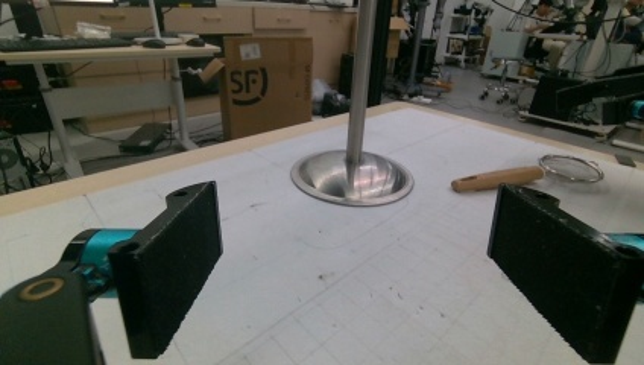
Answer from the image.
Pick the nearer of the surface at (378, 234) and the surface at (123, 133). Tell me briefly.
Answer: The closer one is the surface at (378, 234).
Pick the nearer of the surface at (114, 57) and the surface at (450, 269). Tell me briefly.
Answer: The closer one is the surface at (450, 269).
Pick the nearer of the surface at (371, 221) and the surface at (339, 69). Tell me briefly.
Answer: The closer one is the surface at (371, 221).
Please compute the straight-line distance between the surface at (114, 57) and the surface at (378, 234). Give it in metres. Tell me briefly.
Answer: Around 1.36 m, point to point.
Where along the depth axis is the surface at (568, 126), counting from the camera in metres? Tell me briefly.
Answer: Depth: 2.71 m.
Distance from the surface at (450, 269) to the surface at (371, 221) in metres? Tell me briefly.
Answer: Close to 0.09 m.
